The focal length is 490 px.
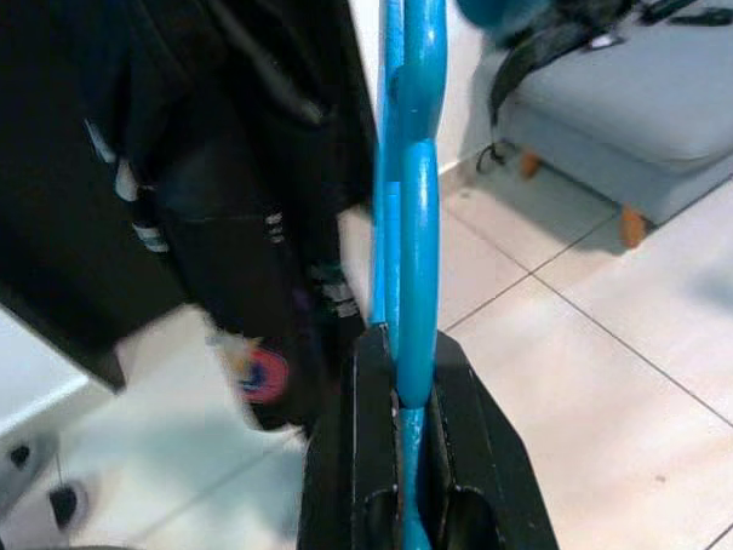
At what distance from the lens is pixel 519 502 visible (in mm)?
63

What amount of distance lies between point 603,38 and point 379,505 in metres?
1.254

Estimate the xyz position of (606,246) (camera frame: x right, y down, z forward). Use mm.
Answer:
(540, -64, 1106)

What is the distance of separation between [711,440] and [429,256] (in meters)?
0.980

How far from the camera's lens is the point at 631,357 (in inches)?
36.39

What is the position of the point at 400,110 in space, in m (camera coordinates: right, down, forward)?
(0.005, -0.025, 0.075)

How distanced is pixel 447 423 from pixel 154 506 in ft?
3.314

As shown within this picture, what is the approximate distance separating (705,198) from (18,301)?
58.07 inches

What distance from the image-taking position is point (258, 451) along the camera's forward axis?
36.26 inches

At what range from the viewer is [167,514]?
888 mm

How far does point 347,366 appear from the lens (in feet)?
0.269

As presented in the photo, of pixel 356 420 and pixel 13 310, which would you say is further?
pixel 13 310

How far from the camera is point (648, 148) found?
906 mm

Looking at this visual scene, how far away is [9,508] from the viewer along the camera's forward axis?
928 millimetres

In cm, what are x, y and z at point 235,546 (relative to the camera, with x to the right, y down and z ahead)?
(-22.5, 46.6, 83.3)

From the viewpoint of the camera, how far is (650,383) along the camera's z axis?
893mm

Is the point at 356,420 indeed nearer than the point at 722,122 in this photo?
Yes

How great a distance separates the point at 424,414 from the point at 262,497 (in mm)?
900

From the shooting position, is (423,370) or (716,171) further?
(716,171)

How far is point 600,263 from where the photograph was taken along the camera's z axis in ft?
3.540

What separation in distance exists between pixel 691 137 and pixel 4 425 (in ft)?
4.789
